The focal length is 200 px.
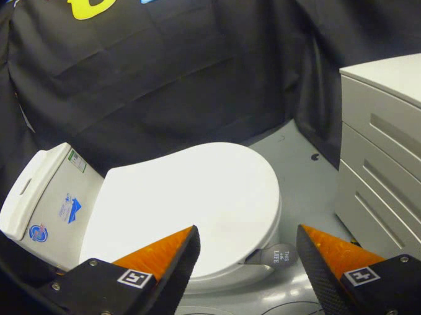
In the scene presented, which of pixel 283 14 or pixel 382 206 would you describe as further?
pixel 283 14

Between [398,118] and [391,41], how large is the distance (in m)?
0.61

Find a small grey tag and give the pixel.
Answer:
(279, 254)

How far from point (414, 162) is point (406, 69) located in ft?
0.67

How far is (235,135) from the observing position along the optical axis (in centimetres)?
124.7

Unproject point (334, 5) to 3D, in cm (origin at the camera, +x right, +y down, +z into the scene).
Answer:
(47.8, -74.9, 49.3)

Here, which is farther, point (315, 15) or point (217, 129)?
point (217, 129)

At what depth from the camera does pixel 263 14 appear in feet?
2.69

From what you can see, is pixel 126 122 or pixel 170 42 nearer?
pixel 170 42

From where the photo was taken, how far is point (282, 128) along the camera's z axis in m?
1.20

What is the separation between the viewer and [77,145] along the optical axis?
1052 millimetres

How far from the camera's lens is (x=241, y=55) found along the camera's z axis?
96.1 cm

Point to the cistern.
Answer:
[47,203]

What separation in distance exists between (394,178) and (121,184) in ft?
1.97

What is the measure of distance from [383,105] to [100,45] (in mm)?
1177

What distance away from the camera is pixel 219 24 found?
83.8 centimetres

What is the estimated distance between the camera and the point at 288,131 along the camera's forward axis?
116.1 cm

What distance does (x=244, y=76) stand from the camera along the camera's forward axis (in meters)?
1.04

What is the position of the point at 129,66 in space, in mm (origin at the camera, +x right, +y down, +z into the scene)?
(-441, -516, 893)
